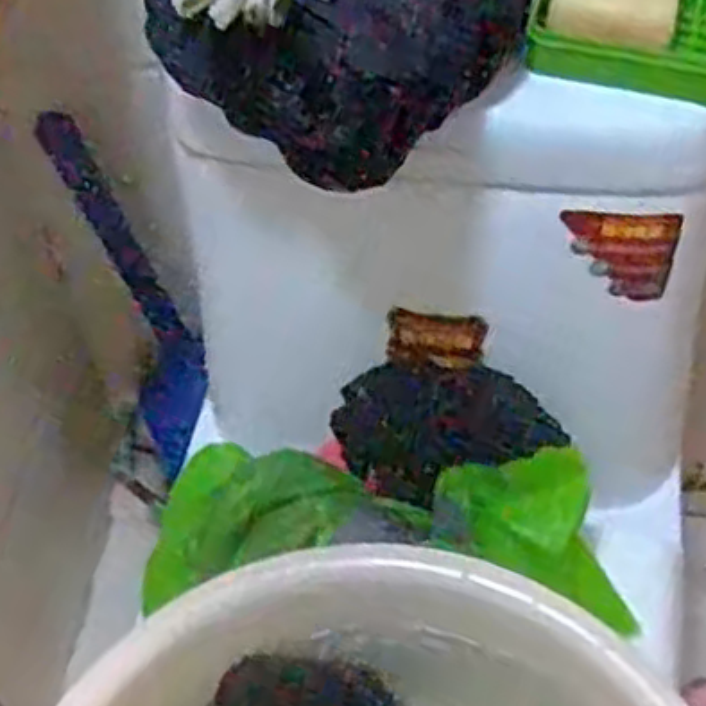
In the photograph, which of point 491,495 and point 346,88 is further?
point 491,495

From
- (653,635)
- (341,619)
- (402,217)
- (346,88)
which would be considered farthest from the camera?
(653,635)

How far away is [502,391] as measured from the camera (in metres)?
0.693

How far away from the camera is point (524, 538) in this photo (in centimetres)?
64.7

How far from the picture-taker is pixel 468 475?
64.4 cm

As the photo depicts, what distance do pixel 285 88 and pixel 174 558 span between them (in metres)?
0.304

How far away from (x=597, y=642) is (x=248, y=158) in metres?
0.319

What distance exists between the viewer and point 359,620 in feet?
1.948

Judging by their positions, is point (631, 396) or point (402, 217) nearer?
point (402, 217)

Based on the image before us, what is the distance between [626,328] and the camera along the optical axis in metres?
0.753

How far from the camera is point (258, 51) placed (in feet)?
1.680

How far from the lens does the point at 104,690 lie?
559mm

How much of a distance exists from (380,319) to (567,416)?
0.162 m

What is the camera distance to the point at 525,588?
580 mm

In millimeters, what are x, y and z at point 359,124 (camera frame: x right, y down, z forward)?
(3, -111, 535)

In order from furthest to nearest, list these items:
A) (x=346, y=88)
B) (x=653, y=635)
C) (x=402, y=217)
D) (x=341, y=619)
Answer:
(x=653, y=635) > (x=402, y=217) > (x=341, y=619) > (x=346, y=88)

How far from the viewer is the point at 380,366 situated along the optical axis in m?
0.706

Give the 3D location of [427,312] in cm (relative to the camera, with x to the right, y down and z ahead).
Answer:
(4.6, -2.5, 69.1)

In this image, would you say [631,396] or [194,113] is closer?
[194,113]

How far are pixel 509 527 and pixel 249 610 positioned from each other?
163 millimetres

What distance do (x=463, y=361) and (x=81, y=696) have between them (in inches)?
11.70

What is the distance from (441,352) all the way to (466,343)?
0.018m

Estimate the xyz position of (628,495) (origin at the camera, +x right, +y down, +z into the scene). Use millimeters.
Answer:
(198, 102, 804)
